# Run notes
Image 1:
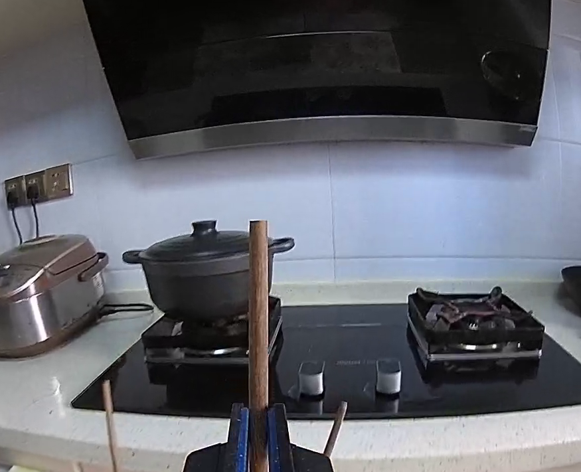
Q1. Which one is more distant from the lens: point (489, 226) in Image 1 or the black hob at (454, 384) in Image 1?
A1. Point (489, 226) in Image 1.

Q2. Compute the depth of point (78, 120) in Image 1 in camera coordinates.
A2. Around 0.969 meters.

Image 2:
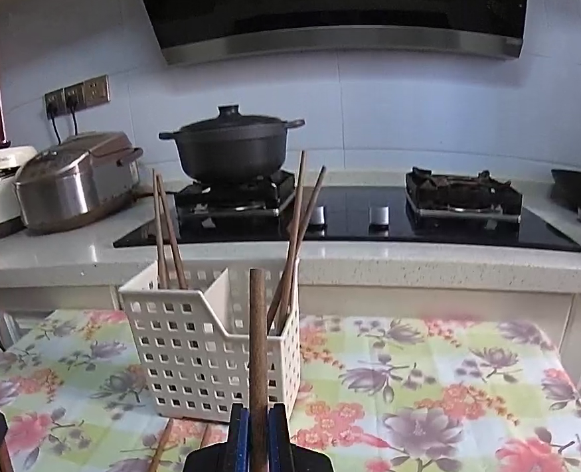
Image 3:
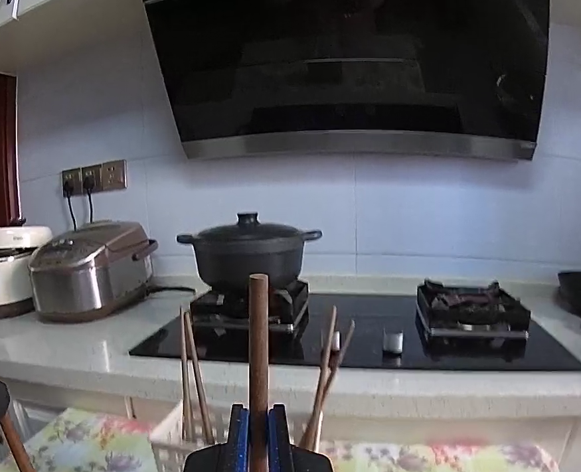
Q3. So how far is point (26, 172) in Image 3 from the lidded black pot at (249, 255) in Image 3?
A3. Around 1.039 meters.

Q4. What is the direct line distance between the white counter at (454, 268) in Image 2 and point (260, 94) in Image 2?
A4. Around 0.755 meters.

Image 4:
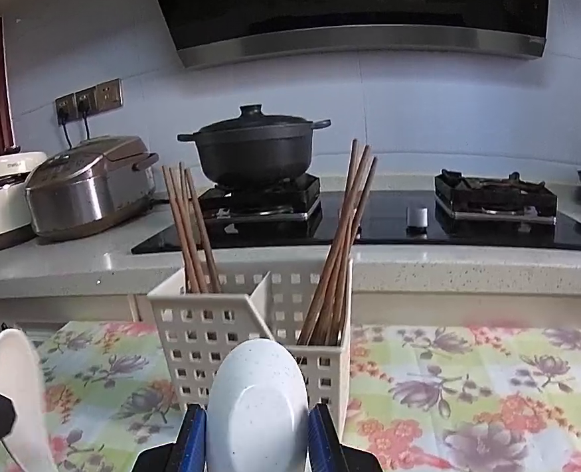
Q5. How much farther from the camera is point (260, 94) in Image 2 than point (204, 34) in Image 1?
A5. 0.360 meters.

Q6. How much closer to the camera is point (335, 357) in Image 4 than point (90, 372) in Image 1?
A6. 0.336 meters.

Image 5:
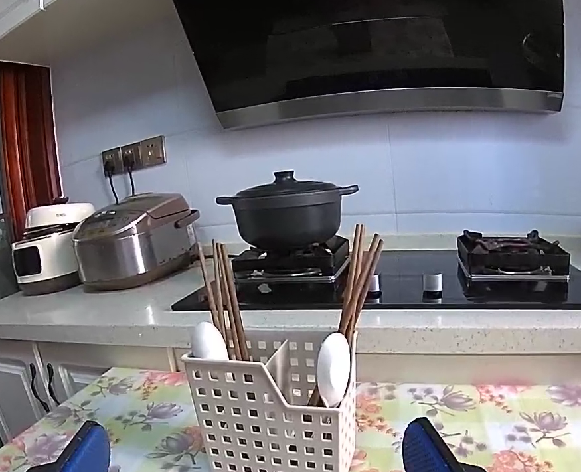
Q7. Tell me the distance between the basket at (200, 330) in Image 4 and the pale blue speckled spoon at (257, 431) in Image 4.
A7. Around 0.198 meters.

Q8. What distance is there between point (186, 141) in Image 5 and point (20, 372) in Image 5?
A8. Around 0.809 meters.

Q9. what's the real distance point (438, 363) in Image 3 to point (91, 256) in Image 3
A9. Around 0.734 meters.

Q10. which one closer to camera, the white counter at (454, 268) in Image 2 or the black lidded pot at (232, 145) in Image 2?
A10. The white counter.

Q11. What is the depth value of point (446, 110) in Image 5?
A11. Around 1.001 meters.

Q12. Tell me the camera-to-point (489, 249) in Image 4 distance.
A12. Around 0.511 meters.

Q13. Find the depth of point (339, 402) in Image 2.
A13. Around 0.393 meters.

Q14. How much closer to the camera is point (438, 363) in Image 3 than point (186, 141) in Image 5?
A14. 0.622 meters.

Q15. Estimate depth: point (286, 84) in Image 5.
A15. Around 0.974 meters.

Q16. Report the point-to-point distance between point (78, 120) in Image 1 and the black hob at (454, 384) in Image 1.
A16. Around 1.052 meters.

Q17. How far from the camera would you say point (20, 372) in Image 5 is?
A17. Around 0.793 meters.

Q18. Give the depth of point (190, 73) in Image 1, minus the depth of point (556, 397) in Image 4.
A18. 0.418 meters.

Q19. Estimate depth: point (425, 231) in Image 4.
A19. Around 0.591 meters.

